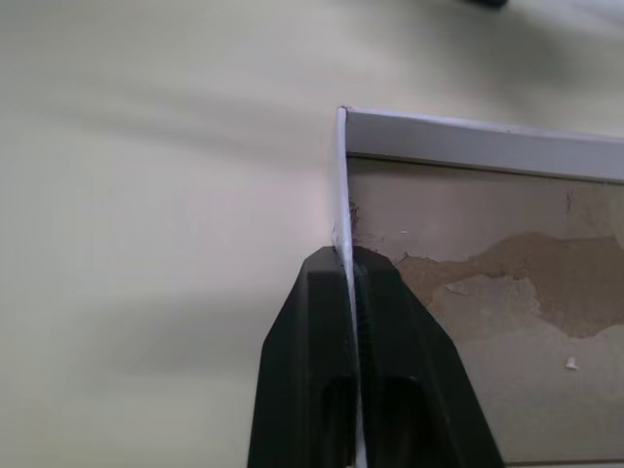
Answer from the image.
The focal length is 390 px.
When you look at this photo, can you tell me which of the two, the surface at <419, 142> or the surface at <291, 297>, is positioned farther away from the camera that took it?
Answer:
Of the surface at <419, 142> and the surface at <291, 297>, the more distant from the viewpoint is the surface at <419, 142>.
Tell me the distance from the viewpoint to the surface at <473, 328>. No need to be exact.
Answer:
Measured from the camera, the surface at <473, 328> is 11 cm away.
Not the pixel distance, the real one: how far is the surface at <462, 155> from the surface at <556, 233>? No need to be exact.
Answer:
The 3D distance between the surface at <462, 155> and the surface at <556, 233> comes to 4 cm.
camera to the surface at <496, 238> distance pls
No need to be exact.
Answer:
The surface at <496, 238> is at a depth of 12 cm.
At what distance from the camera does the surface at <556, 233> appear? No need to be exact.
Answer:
The distance between the lens and the surface at <556, 233> is 13 cm.
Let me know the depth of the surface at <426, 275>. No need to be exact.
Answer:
The distance between the lens and the surface at <426, 275> is 11 cm.
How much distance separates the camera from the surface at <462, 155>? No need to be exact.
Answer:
Relative to the camera, the surface at <462, 155> sits at a depth of 12 cm.
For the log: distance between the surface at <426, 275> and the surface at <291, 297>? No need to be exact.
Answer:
The direct distance between the surface at <426, 275> and the surface at <291, 297> works out to 5 cm.
